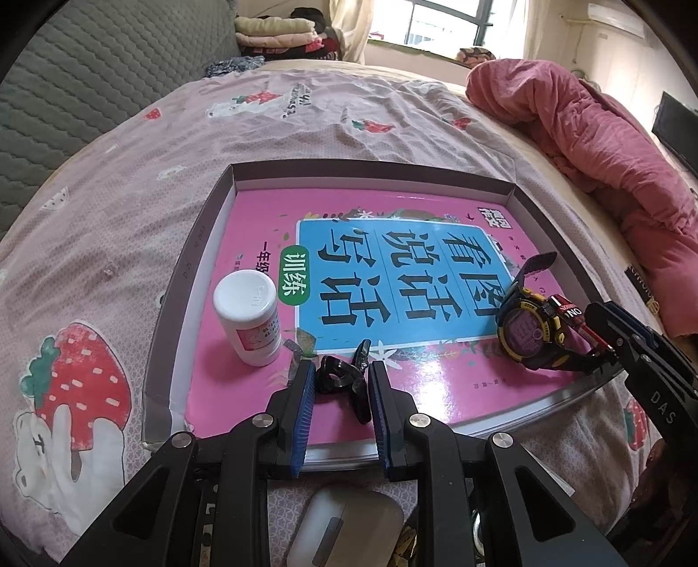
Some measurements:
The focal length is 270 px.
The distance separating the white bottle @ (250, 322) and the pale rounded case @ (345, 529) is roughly 9.8 centimetres.
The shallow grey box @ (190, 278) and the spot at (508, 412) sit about 20.3 centimetres from each other.
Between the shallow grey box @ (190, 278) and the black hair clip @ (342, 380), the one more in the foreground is the black hair clip.
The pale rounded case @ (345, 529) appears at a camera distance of 7.9 centimetres.
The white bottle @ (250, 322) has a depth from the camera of 10.0 centimetres.
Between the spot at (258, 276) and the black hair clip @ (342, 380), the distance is 5.9 centimetres.
